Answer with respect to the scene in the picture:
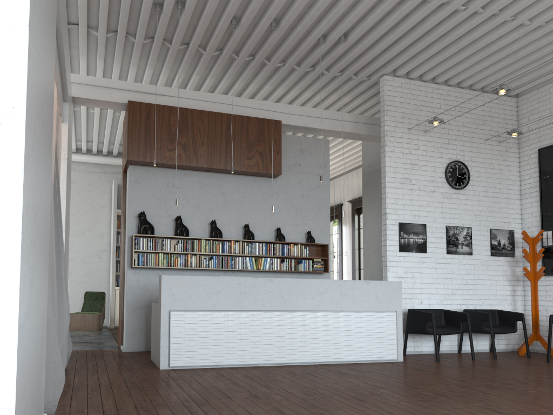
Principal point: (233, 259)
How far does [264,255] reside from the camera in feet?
25.7

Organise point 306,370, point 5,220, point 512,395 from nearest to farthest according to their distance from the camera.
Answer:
point 5,220, point 512,395, point 306,370

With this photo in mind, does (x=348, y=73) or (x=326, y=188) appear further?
(x=326, y=188)

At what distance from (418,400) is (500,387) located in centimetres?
132

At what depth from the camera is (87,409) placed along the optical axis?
3.75m

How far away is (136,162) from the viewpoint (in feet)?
24.1

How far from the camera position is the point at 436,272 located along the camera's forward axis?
25.7 feet

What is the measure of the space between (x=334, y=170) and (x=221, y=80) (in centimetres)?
648

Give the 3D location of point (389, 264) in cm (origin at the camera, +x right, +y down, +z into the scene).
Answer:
(250, 7, 756)

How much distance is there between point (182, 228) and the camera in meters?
7.53

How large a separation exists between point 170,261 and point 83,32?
11.4 feet

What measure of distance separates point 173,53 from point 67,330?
451cm

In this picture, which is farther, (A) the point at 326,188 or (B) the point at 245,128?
(A) the point at 326,188

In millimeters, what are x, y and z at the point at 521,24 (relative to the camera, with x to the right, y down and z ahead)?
(3963, -3209, 6456)

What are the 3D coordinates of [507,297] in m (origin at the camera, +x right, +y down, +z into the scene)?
(4.78, 0.65, 8.24)

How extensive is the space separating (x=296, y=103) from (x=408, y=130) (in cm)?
224

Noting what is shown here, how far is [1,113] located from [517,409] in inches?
170

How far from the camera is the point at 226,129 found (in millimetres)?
7714

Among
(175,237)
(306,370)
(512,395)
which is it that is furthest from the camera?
(175,237)

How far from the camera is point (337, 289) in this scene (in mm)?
6490

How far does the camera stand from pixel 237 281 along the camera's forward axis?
6.07m

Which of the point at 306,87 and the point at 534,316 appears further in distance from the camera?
the point at 306,87

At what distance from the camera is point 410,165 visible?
25.6 feet
